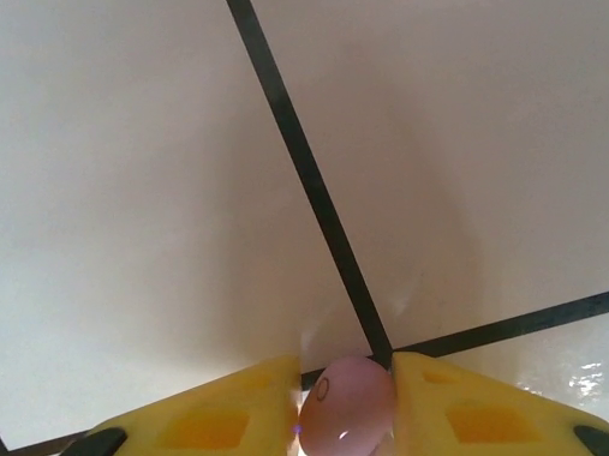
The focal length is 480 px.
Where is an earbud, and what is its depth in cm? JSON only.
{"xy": [346, 413], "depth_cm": 8.5}
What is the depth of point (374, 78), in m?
0.08
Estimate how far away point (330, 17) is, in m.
0.08
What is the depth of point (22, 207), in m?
0.10
